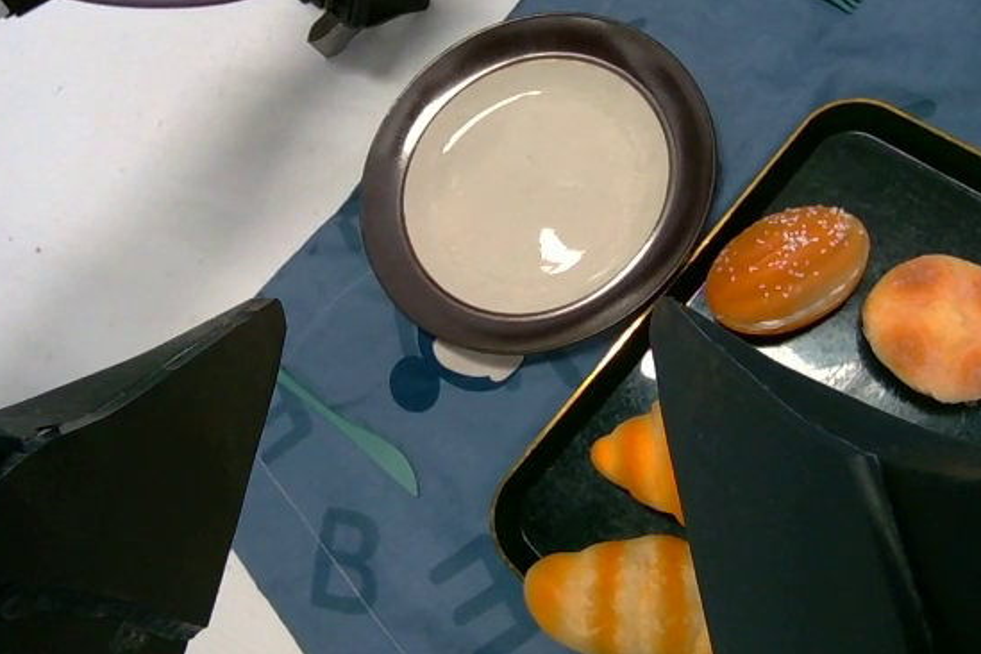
How long is a straight line from the fingertips to the blue cloth located at (370, 567)?
1. 66 centimeters 2. 140 centimeters 3. 31 centimeters 4. 15 centimeters
=> 3.
Work out how far left or right the bread located at (946, 324) is from the claw.
1. 21 centimeters left 2. 21 centimeters right
=> 2.
The black tray located at (930, 195) is how far from the camera?
1. 24 centimeters 2. 16 centimeters 3. 37 centimeters 4. 10 centimeters
=> 3.
Which way is the black tray located at (930, 195), left or right of the gripper jaws?
1. left 2. right
=> 2.
Along the line the hand is pointing, how far ahead of the fingertips does the bread located at (946, 324) lie?
1. 28 centimeters 2. 51 centimeters 3. 16 centimeters 4. 9 centimeters
=> 4.
